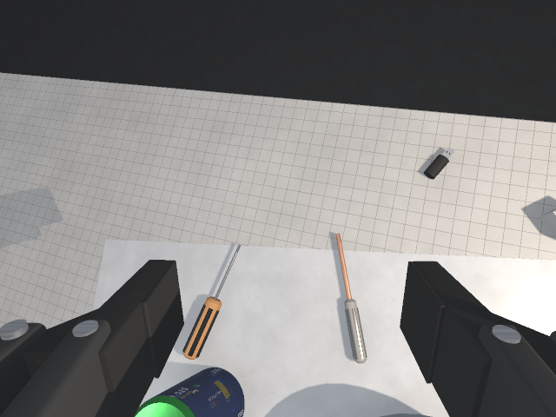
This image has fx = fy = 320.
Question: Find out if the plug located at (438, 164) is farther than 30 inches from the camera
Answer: no

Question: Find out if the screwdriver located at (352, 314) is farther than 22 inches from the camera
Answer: no

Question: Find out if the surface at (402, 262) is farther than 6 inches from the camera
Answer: yes

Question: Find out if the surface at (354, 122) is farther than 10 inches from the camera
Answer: yes

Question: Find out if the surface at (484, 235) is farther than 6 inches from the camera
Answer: yes

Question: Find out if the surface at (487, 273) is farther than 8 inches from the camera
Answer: yes

